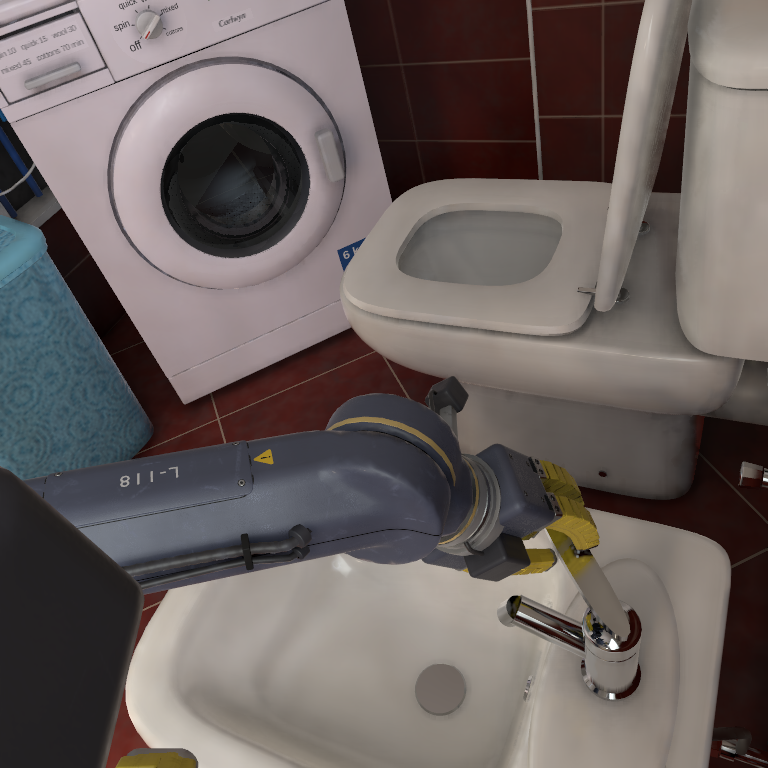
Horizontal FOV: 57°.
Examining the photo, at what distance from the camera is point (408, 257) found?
4.043 feet

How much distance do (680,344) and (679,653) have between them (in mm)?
400

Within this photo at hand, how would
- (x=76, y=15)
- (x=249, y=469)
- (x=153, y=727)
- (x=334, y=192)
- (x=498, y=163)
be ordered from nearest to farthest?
(x=249, y=469), (x=153, y=727), (x=76, y=15), (x=334, y=192), (x=498, y=163)

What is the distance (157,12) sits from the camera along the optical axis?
1.12 metres

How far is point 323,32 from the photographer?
124.8 cm

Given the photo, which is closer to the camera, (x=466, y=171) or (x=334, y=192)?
(x=334, y=192)

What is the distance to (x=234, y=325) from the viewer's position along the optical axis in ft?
5.04

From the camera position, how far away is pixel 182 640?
77.8cm

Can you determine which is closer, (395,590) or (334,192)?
(395,590)

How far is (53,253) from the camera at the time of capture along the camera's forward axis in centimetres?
171.5

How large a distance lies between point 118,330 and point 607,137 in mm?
1308

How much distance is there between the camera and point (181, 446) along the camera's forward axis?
1.54 metres

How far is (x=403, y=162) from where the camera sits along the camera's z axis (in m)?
1.92

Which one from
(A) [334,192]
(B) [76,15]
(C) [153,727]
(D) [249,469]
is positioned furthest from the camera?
(A) [334,192]

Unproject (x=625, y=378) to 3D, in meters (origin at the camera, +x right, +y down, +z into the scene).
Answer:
(0.319, -0.007, 0.935)

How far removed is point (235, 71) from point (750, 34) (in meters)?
0.85

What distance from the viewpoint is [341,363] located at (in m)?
1.61

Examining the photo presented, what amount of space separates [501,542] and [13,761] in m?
0.45

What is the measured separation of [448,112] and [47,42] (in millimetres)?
964

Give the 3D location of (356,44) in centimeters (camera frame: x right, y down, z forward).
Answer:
(-6.7, -82.7, 172.3)

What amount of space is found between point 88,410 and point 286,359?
456 mm

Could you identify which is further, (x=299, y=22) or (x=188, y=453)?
(x=299, y=22)

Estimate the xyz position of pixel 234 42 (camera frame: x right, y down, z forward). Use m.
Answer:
(-0.254, -0.579, 1.199)
